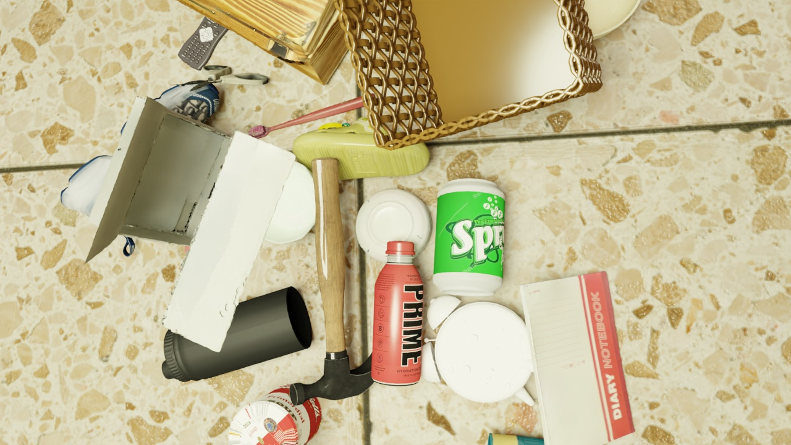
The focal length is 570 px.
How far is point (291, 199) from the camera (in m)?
0.749
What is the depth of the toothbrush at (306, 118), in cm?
81.2
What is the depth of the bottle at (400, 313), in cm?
71.4
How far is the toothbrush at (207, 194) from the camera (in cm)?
82.4
